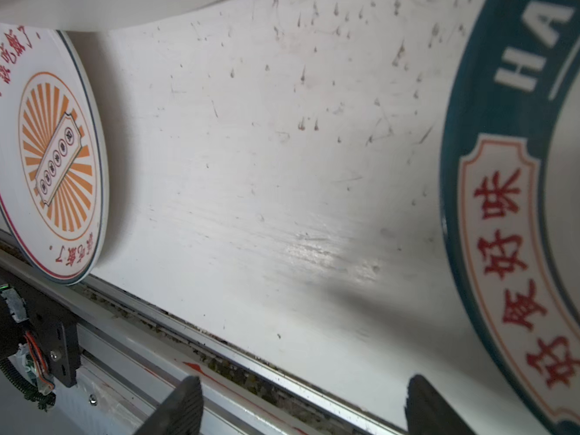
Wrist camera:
Prompt: up or down in the cam view to aim at the orange-sunburst plate at pixel x=42, y=151
Response: up

Prompt: Relative to the gripper, how far over to the left or right is the green-rimmed plate at pixel x=522, y=246? A rough figure will do.
Response: right 0.06 m

Prompt: How far must the jaws travel forward to reach the level of the orange-sunburst plate at pixel x=42, y=151? A rough figure will do.
Response: 0.16 m

Prompt: How far to the left or right of where the gripper is pointing is the orange-sunburst plate at pixel x=42, y=151? A rough figure will do.
Response: left 0.19 m

Prompt: For the gripper to line up with the green-rimmed plate at pixel x=522, y=246, what vertical move in the gripper's frame is needed? A rough figure will do.
Response: up 0.04 m

